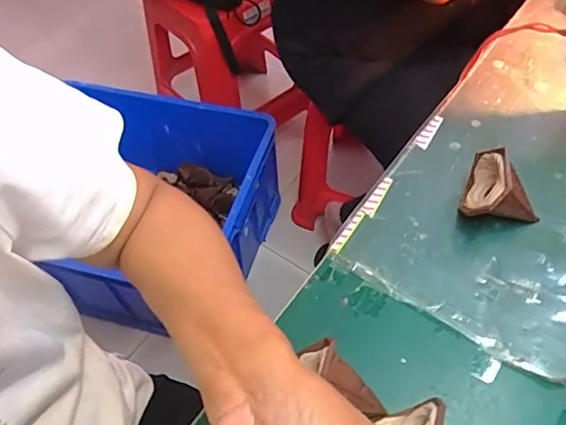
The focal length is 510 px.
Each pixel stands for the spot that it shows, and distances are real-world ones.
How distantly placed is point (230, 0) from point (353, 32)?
1.462 feet

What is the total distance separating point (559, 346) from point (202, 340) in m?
0.275

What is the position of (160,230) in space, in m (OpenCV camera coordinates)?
(-0.086, 0.013, 0.362)

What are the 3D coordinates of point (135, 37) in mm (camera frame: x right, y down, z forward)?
(-652, -775, 2301)

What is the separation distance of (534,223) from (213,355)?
327 millimetres

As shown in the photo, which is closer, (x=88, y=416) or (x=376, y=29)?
(x=88, y=416)

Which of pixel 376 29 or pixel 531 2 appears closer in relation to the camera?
pixel 531 2

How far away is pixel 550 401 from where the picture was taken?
36.1 centimetres

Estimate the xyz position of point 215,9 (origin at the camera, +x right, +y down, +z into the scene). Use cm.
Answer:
(-14.8, -44.8, 113.7)

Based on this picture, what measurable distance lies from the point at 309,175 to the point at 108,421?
0.893 metres

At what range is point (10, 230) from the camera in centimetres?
29.3

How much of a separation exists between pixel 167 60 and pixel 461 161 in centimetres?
120.2

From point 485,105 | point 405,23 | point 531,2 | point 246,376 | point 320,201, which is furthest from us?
point 320,201

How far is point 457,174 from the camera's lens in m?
0.493

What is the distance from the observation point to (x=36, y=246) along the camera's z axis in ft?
1.074

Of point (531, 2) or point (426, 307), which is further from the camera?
point (531, 2)

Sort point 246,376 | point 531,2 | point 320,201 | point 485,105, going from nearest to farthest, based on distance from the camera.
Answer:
point 246,376 < point 485,105 < point 531,2 < point 320,201

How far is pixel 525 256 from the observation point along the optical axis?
1.420 feet

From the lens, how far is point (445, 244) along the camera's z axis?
17.63 inches

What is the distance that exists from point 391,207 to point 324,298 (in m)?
0.115

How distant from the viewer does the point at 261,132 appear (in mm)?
1180

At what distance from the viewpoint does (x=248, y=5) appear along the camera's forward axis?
3.817 feet

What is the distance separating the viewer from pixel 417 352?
0.392 metres
